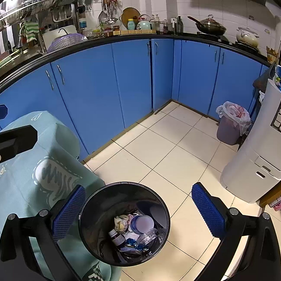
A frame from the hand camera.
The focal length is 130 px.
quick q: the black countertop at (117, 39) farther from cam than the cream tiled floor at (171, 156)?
no

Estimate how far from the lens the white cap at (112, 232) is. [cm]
38.3

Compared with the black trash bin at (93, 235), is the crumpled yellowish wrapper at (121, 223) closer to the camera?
no

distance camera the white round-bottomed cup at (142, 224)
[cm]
39.4

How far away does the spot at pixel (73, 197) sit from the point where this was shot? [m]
0.080

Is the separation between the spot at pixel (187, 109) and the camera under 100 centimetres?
no

